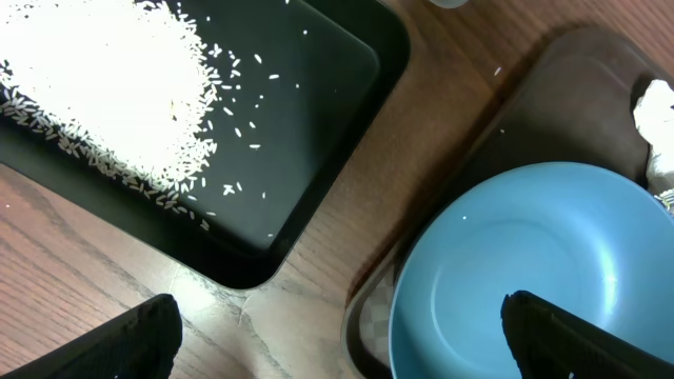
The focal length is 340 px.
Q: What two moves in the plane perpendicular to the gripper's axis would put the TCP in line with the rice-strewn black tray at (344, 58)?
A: right: 0.4 centimeters; up: 5.1 centimeters
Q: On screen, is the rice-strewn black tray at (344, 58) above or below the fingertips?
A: above
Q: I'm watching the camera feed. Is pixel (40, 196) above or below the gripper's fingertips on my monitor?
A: above
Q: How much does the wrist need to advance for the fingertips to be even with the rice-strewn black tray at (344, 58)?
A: 17.3 centimeters
